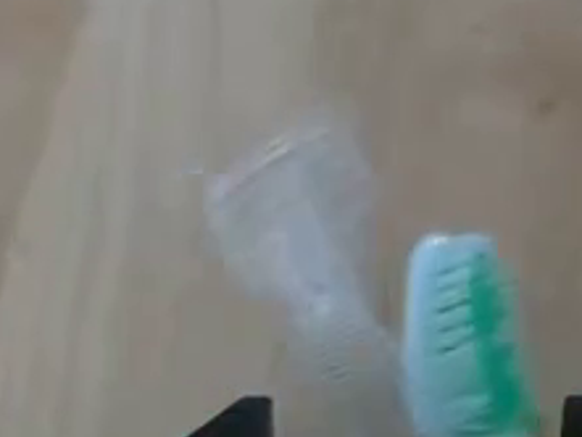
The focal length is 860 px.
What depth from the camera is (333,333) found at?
0.126m

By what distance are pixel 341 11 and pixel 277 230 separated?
0.043m

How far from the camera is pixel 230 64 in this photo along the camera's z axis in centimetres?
15.1

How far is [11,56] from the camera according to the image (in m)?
0.158

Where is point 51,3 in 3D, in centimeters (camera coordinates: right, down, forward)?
(-4.4, -3.9, 16.2)

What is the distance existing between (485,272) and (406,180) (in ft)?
0.066

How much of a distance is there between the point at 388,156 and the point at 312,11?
33 mm

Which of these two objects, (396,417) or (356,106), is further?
(356,106)

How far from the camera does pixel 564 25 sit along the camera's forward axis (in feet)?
0.477

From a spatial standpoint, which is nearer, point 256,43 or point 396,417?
point 396,417

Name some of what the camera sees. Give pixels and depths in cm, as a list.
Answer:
- wrapped toothbrush [467, 388]: 11.8 cm

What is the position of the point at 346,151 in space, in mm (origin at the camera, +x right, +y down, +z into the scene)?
(9, -11, 140)

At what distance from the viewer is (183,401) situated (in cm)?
12.5

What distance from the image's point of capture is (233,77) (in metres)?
0.149

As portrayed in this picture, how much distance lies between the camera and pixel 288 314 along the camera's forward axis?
0.422 feet

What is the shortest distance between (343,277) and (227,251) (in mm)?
19

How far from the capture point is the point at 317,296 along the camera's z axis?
12.9 centimetres
